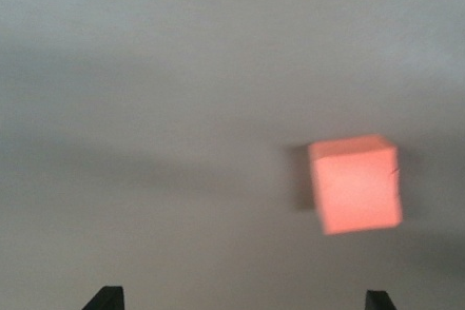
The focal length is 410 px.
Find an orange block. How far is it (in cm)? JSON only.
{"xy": [355, 170], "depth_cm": 31.0}
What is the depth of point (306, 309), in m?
0.401
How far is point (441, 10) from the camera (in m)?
0.336
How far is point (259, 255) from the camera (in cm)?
38.9
